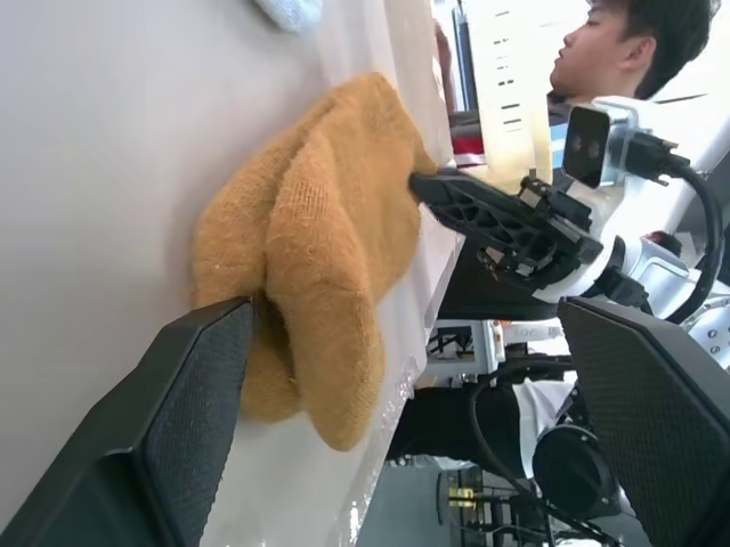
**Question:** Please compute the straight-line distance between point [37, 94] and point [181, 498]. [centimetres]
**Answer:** 7.1 cm.

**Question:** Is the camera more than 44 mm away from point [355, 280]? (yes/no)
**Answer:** Yes.

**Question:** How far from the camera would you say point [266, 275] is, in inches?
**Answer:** 4.2 in.

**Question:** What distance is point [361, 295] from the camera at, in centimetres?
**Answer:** 10.5 cm.

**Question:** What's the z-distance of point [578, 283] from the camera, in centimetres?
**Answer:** 24.8 cm.

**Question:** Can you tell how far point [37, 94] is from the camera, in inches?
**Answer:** 3.0 in.

